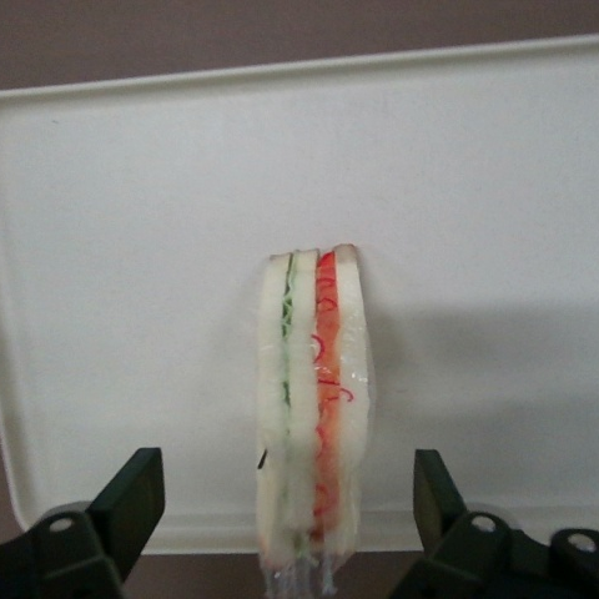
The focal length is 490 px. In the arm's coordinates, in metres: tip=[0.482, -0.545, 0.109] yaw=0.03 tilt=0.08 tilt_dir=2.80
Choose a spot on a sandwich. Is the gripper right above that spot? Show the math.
Sandwich: pixel (311, 412)
Going straight down, the gripper lands at: (303, 423)
Gap right in the picture ≈ 0.003 m
Gap up in the picture ≈ 0.004 m
Picture right, in the arm's axes = (cos(yaw), sin(yaw)) = (cos(0.03), sin(0.03)) = (1.000, 0.030)
Picture up, in the arm's axes = (-sin(yaw), cos(yaw)) = (-0.030, 1.000)
Move = gap right × picture right + gap up × picture up = 0.003 × (1.000, 0.030) + 0.004 × (-0.030, 1.000) = (0.003, 0.004) m
New position = tip + move = (0.482, -0.545) + (0.003, 0.004) = (0.485, -0.541) m
Length of the move = √(0.003² + 0.004²) = 0.005 m
Lined up (within 0.02 m)? 0.005 < 0.02, so yes
